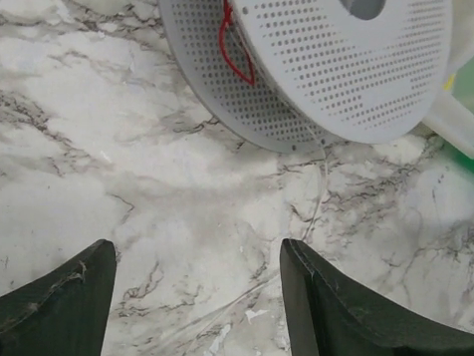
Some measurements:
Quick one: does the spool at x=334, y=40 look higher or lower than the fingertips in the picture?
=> Higher.
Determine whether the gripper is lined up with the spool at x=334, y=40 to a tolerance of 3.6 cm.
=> Nope.
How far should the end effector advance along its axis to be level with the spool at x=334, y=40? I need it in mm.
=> 131
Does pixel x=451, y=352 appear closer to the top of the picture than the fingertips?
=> Nope.
